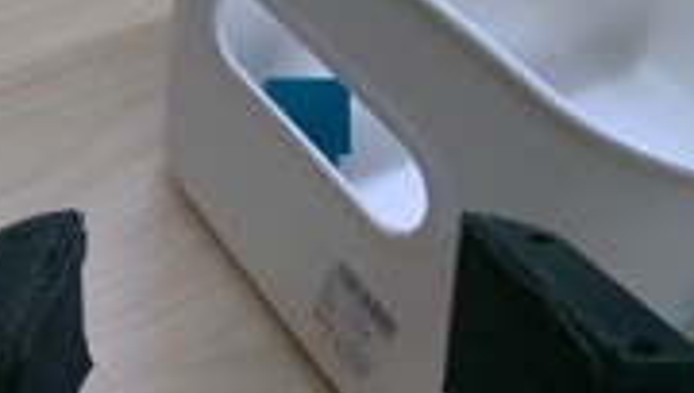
What's the depth to the point at (456,125)? I'd estimate 17.7 centimeters.
Is the point at (437,314) farther from the camera than the point at (541,383)? Answer yes or no. Yes.
Give me the depth of the point at (140,367). It's roughly 26.2 centimeters from the lens.
